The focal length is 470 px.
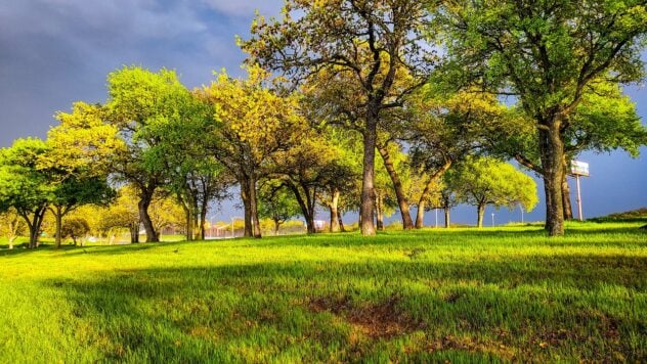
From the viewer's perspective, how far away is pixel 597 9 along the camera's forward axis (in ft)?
62.2

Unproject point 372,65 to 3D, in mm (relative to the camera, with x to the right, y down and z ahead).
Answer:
(3109, -7429, 29734)

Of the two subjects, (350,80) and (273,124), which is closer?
(273,124)

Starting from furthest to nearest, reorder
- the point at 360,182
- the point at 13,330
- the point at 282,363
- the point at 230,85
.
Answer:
the point at 360,182 → the point at 230,85 → the point at 13,330 → the point at 282,363

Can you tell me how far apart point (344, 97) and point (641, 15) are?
18508mm

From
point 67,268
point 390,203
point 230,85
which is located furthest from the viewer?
point 390,203

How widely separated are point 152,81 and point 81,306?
3951 centimetres

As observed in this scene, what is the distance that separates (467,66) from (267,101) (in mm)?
10073

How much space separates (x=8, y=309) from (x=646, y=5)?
21922mm

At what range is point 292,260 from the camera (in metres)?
12.9

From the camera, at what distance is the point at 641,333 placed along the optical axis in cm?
471

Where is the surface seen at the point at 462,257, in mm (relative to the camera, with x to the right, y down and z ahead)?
(3370, 1828, 11297)

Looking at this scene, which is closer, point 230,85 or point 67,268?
point 67,268

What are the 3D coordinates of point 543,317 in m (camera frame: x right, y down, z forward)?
(2.60, 1.61, 5.50)

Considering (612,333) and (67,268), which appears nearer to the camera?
(612,333)

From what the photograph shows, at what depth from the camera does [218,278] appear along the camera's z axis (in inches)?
401

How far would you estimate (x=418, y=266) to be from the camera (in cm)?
989

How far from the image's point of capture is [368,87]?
85.6 feet

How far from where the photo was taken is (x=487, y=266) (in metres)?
9.41

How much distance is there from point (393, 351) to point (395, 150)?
43604 millimetres

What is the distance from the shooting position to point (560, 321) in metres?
5.34

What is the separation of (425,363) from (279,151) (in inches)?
1360

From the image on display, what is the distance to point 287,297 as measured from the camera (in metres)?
7.50
